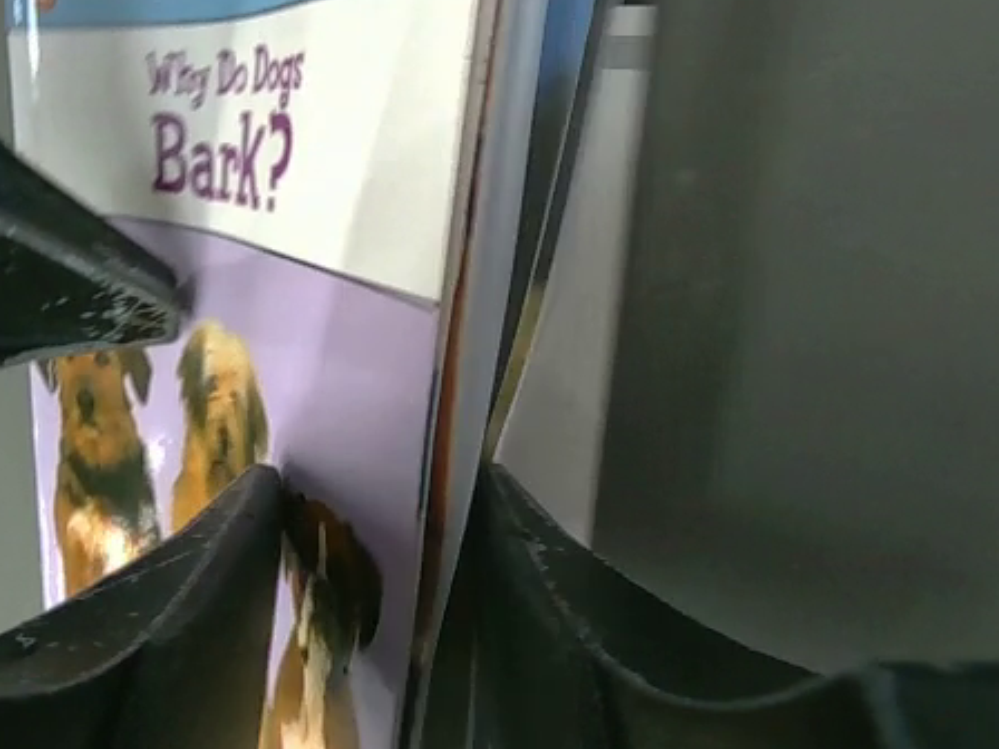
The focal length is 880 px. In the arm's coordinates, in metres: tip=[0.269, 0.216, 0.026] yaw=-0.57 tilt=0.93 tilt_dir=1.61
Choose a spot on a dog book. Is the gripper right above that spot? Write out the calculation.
Dog book: pixel (246, 56)
Spot straight below the gripper: (374, 482)
Offset right in the picture ≈ -0.033 m
Offset up in the picture ≈ 0.074 m
Picture right, in the arm's axes = (cos(yaw), sin(yaw)) = (cos(-0.57), sin(-0.57)) = (0.842, -0.540)
Picture up, in the arm's axes = (-sin(yaw), cos(yaw)) = (0.540, 0.842)
Move = offset right × picture right + offset up × picture up = -0.033 × (0.842, -0.540) + 0.074 × (0.540, 0.842) = (0.012, 0.080) m
New position = tip + move = (0.269, 0.216) + (0.012, 0.080) = (0.281, 0.296) m
Length of the move = √(0.012² + 0.080²) = 0.081 m
Lined up (within 0.02 m)? 0.081 ≥ 0.02, so no
